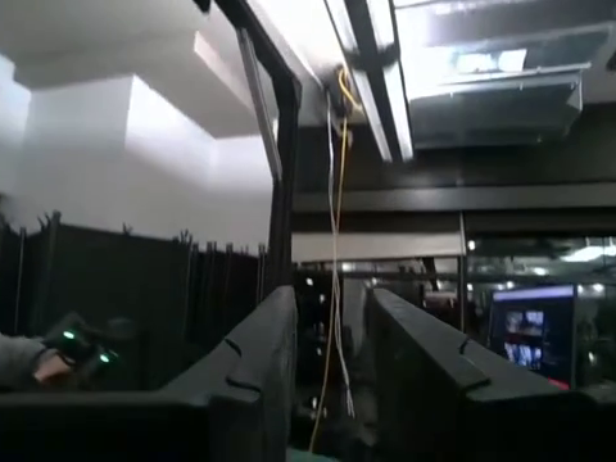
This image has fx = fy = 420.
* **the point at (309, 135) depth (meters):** 4.01
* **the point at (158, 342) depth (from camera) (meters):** 2.44
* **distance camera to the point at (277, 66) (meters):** 0.82
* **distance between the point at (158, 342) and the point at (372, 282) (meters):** 1.92
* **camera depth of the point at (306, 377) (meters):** 3.64
